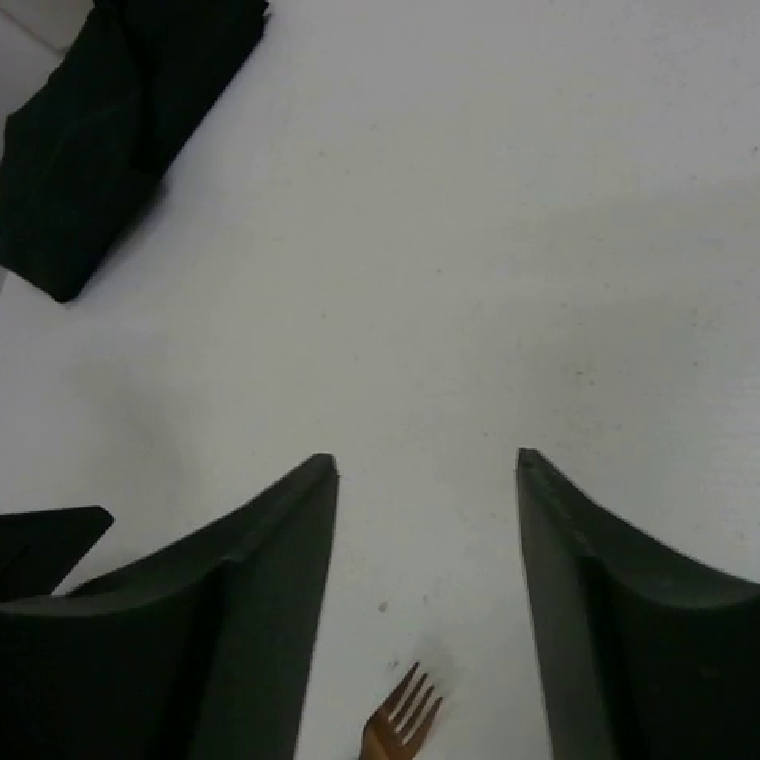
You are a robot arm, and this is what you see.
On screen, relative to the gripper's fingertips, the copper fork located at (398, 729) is lower.
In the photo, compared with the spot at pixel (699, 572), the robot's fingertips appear higher.
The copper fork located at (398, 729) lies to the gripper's left.
